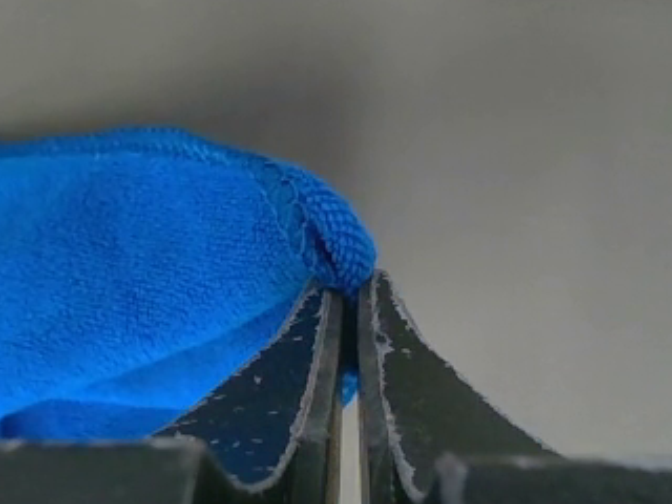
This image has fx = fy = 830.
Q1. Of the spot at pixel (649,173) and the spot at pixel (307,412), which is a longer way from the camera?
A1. spot at pixel (649,173)

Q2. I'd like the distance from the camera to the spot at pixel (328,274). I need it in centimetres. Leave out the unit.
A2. 14.2

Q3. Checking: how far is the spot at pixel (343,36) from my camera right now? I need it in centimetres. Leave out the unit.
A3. 21.7

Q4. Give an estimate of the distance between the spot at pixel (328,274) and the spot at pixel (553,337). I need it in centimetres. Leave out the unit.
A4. 10.8

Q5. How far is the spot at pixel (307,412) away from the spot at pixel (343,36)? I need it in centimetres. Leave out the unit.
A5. 15.0

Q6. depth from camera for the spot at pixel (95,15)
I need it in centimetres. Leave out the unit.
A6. 22.2

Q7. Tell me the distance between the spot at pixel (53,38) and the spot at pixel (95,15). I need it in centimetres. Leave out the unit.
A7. 1.3

